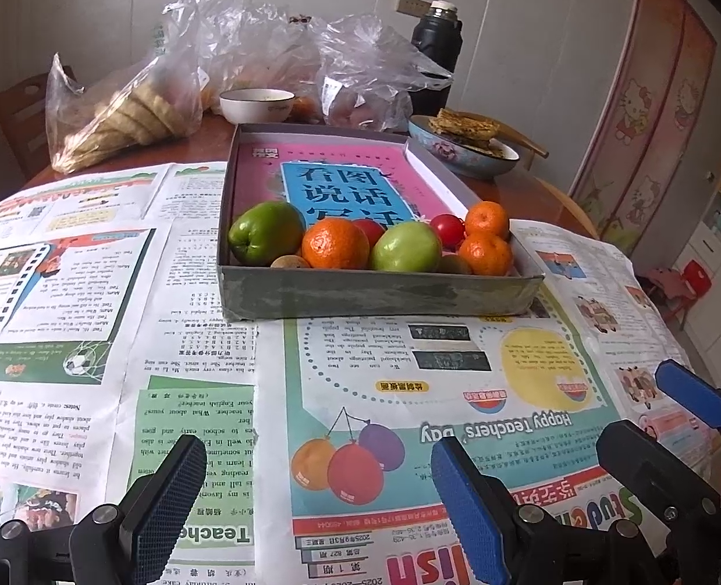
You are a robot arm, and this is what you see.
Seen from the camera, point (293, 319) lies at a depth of 21.7 centimetres.
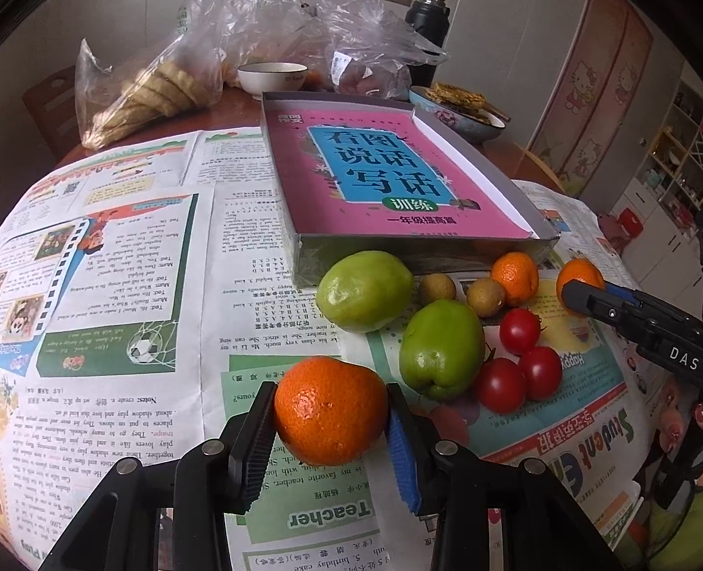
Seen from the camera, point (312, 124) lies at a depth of 33.0 centimetres.
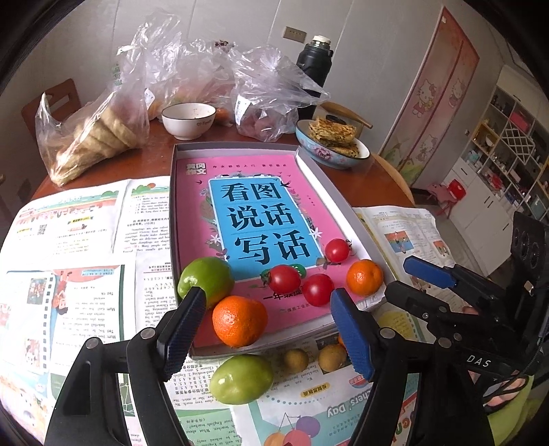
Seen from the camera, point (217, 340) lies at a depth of 16.0 centimetres.
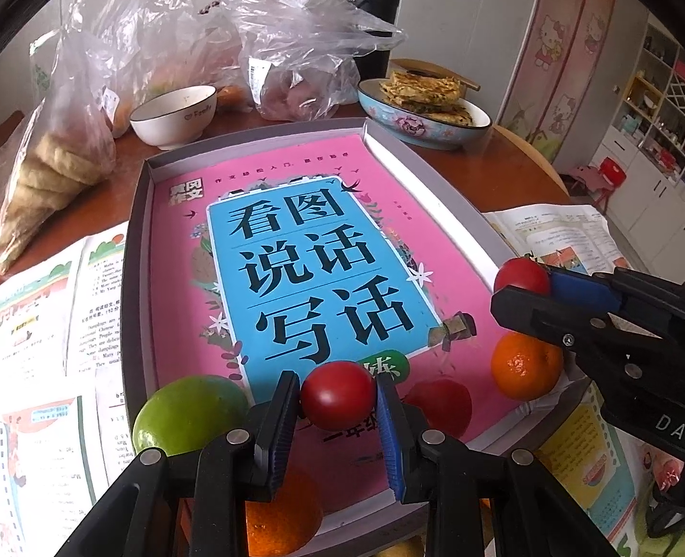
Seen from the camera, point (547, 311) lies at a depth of 9.6 centimetres.
